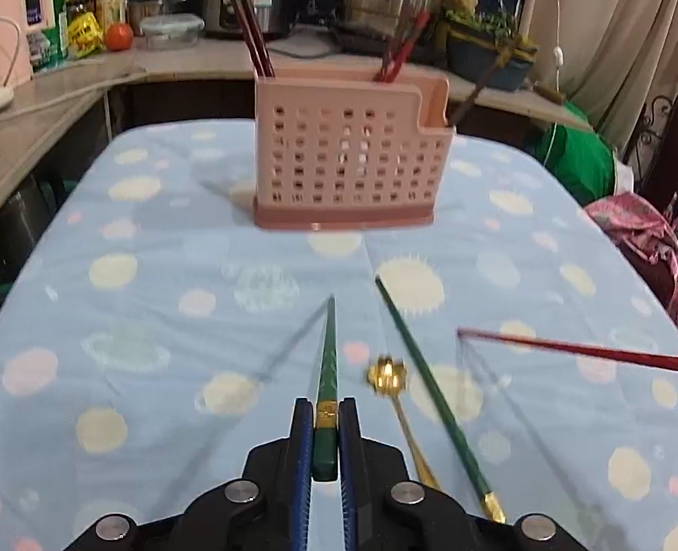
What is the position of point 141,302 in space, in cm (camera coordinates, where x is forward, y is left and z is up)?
(30.7, 15.6, -2.0)

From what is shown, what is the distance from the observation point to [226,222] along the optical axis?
399 mm

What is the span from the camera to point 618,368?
312mm

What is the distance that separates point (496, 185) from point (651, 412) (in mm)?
357

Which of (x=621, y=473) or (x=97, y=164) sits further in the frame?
(x=97, y=164)

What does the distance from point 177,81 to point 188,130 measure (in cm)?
33.9

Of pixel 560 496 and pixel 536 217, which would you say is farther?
pixel 536 217

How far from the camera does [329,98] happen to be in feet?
1.058

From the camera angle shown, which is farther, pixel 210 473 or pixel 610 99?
pixel 610 99

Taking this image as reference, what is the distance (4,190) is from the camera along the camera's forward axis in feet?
1.022

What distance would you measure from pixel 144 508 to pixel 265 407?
100 mm

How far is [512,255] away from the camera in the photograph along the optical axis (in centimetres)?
41.2

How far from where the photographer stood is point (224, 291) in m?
0.328

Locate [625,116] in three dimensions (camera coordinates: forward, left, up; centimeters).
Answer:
(120.5, -104.8, 59.7)

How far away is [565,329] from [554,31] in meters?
1.230

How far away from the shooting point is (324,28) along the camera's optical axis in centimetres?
118.8

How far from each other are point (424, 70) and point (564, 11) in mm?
656

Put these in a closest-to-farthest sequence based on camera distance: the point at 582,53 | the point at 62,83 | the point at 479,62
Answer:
the point at 62,83 → the point at 479,62 → the point at 582,53

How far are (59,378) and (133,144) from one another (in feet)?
1.288

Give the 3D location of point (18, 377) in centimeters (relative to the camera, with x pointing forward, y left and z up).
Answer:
(23.5, 23.3, -7.1)

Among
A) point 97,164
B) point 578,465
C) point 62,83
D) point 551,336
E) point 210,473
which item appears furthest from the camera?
point 62,83

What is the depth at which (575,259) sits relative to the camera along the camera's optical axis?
42.9cm

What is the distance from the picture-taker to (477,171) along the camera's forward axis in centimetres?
55.9
